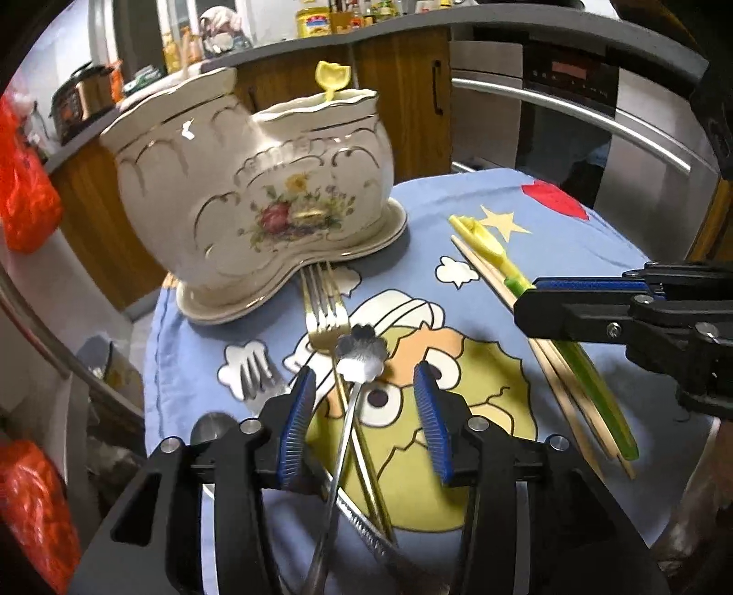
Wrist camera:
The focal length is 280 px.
Q: I'm wondering how far point (362, 233) is from point (499, 100).
Options: 51cm | 23cm
A: 51cm
Q: distance camera point (397, 428)
Options: 36cm | 21cm | 8cm | 13cm
A: 13cm
Q: Estimate the camera's range to point (402, 216).
Options: 21cm | 13cm | 54cm | 33cm
A: 21cm
Q: What's the difference between how far point (499, 100) is and how far point (335, 342) is from the camera?
Options: 114cm | 69cm | 25cm | 42cm
A: 25cm
Q: How far is point (396, 341) from me, looking through this camera?
Options: 16cm | 27cm
A: 16cm
